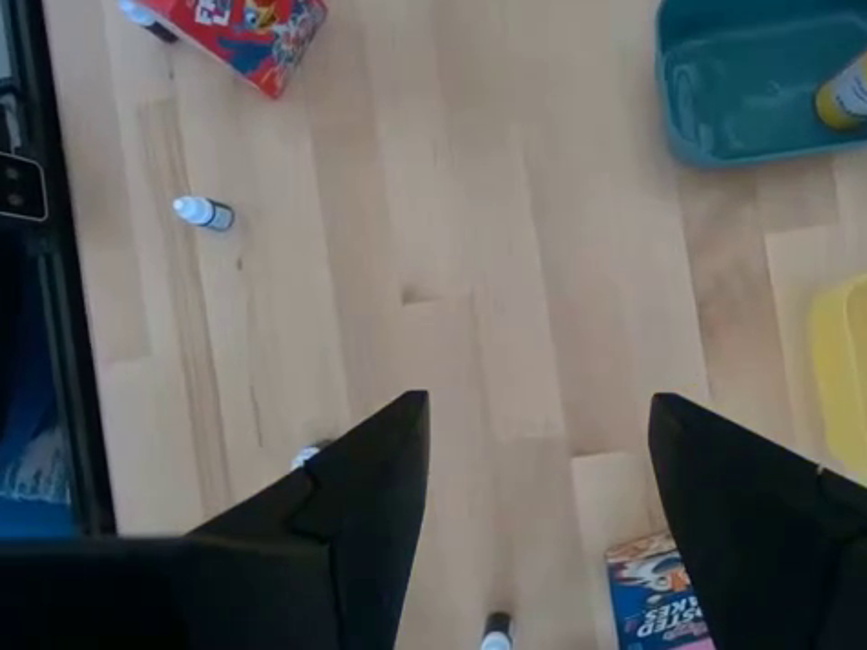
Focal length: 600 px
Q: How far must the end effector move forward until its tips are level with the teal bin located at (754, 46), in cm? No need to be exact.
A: 31 centimeters
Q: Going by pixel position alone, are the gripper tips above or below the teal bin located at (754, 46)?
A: Below
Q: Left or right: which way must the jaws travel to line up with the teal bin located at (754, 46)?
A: Right
